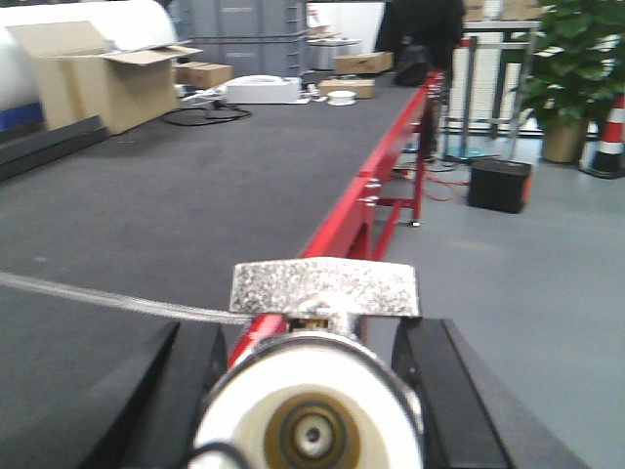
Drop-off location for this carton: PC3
Q: the point near (312, 386) further than 52 mm from cam
A: yes
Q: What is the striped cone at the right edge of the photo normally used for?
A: Warning people of hazards
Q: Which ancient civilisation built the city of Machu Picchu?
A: The Inca
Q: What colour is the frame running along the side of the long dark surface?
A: Red
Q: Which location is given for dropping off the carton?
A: The carton's drop-off location is PC3.
Q: how far away is the point near (312, 386) from the conveyor near (147, 195)
A: Best guess: 1087 mm.
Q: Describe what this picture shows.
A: A robot's end tool is held over the edge of a long dark belt, with cardboard boxes and a leafy plant in the background.
Q: At what distance from the camera does the conveyor near (147, 195) appear?
A: Estimated at 1123 mm.
Q: Give an estimate of the distance between the spot at pixel (67, 245) and the spot at pixel (211, 106).
A: It's about 1342 mm.
